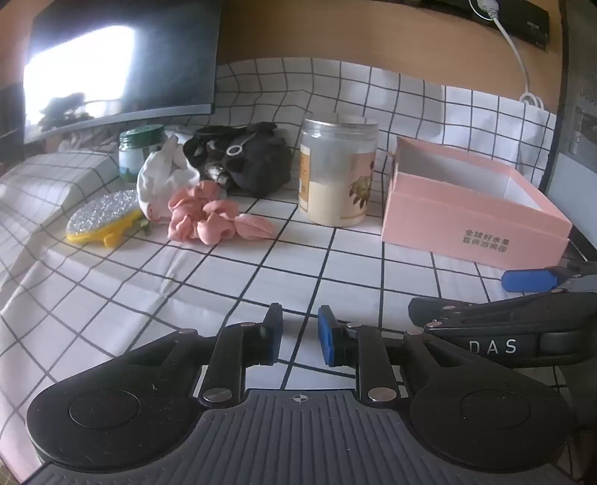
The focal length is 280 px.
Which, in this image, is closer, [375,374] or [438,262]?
[375,374]

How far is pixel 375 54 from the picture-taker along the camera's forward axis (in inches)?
14.59

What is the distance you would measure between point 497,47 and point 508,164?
0.690 ft

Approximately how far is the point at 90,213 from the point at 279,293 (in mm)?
238

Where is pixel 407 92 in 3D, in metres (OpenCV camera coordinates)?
(0.166, -0.240, 0.364)

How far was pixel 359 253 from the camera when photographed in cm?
23.9

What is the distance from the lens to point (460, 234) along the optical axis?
0.222 m

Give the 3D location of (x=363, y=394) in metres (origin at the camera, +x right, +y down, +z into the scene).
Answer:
(0.015, 0.036, 0.060)

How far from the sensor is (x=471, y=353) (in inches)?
2.78

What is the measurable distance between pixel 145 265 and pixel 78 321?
77 millimetres

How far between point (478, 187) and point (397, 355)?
15.08 inches

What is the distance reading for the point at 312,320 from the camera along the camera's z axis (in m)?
0.175

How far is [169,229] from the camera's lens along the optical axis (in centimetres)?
22.4

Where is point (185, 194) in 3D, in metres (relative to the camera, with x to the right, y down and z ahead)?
(-0.114, -0.051, 0.256)

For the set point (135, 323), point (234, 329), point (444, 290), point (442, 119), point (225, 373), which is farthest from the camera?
point (442, 119)

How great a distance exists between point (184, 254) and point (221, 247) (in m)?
0.034

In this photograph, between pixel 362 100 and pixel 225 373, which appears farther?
pixel 362 100

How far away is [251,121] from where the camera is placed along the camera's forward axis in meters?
0.434

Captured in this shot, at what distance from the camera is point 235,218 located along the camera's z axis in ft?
0.769

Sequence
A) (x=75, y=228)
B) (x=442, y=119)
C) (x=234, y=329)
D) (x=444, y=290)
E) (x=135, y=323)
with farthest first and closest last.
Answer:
(x=442, y=119)
(x=75, y=228)
(x=444, y=290)
(x=135, y=323)
(x=234, y=329)

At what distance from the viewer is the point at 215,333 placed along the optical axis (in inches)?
6.29

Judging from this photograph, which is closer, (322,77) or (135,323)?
(135,323)

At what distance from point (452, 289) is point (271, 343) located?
0.557 feet
